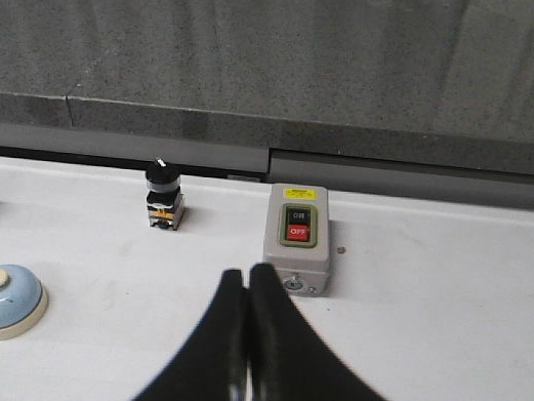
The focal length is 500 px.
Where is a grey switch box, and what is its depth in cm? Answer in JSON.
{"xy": [295, 243], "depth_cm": 44.6}
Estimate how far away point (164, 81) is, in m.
0.579
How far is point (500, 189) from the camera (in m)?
0.557
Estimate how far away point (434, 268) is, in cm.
49.7
